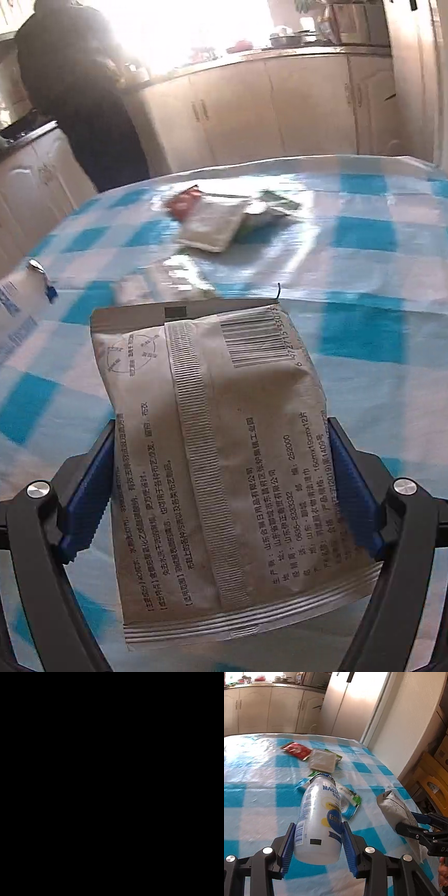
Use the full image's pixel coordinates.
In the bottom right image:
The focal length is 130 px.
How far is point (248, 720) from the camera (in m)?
1.278
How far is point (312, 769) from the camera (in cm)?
29.8
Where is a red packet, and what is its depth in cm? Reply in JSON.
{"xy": [298, 751], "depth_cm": 32.5}
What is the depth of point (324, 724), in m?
1.166
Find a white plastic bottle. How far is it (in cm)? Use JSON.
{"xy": [318, 815], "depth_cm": 10.4}
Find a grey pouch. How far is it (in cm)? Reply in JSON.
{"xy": [323, 760], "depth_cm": 30.6}
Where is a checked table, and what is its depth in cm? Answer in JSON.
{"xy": [236, 802], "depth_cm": 18.2}
